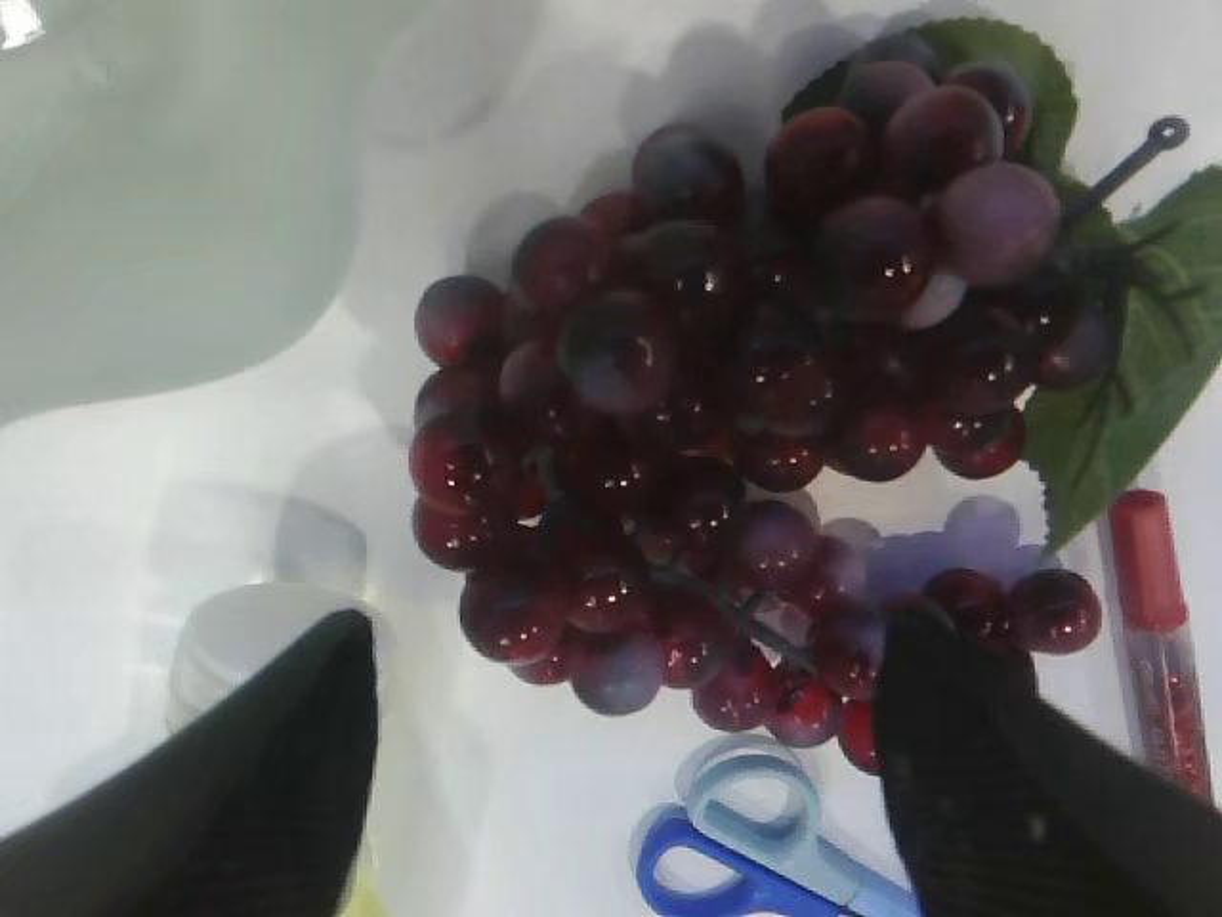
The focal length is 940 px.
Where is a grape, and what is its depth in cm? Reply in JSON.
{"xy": [999, 214], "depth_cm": 13.6}
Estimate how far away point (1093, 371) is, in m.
0.173
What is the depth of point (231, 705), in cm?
9.2
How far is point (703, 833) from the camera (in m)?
0.237
